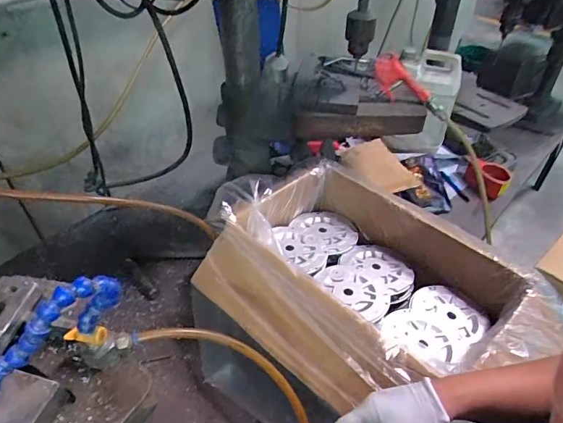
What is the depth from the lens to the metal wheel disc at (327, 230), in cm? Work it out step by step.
Edges: (295, 217), (355, 245)
Actual span across the line of sight ≈ 13.2 cm
Span in pixels = √((355 − 295)² + (245 − 217)²) = 66 px
Focal length ≈ 430 px
Distance from the camera = focal length × actual span / span in pixels = 430 × 13.2 / 66 = 86.0 cm
